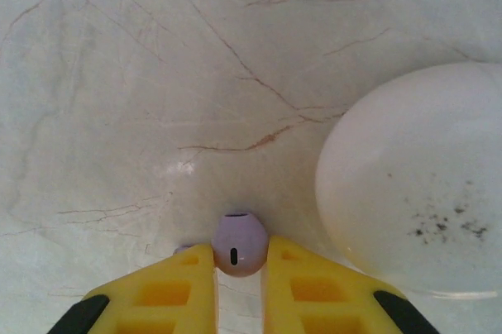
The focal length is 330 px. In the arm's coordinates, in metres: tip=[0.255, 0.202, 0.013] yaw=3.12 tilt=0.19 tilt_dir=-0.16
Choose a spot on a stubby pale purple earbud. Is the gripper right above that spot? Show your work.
Stubby pale purple earbud: pixel (238, 245)
Where the gripper would land: (238, 259)
Error right in the picture ≈ 0.001 m
Error up in the picture ≈ 0.010 m
Picture right, in the arm's axes = (cos(yaw), sin(yaw)) = (cos(3.12), sin(3.12)) = (-1.000, 0.022)
Picture up, in the arm's axes = (-sin(yaw), cos(yaw)) = (-0.022, -1.000)
Move = error right * picture right + error up * picture up = 0.001 * (-1.000, 0.022) + 0.010 * (-0.022, -1.000) = (-0.001, -0.010) m
Target = tip + move = (0.255, 0.202) + (-0.001, -0.010) = (0.254, 0.192) m
Distance to move = sqrt((-0.001)^2 + (-0.010)^2) = 0.010 m
Lined up (within 0.02 m)? 0.010 < 0.02, so yes
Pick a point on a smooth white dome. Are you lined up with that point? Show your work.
Smooth white dome: pixel (415, 184)
Where the gripper would land: (238, 259)
Error right in the picture ≈ 0.034 m
Error up in the picture ≈ 0.040 m
Picture right, in the arm's axes = (cos(yaw), sin(yaw)) = (cos(3.12), sin(3.12)) = (-1.000, 0.022)
Picture up, in the arm's axes = (-sin(yaw), cos(yaw)) = (-0.022, -1.000)
Move = error right * picture right + error up * picture up = 0.034 * (-1.000, 0.022) + 0.040 * (-0.022, -1.000) = (-0.035, -0.039) m
Target = tip + move = (0.255, 0.202) + (-0.035, -0.039) = (0.220, 0.163) m
Distance to move = sqrt((-0.035)^2 + (-0.039)^2) = 0.052 m
Lined up (within 0.02 m)? 0.052 >= 0.02, so no
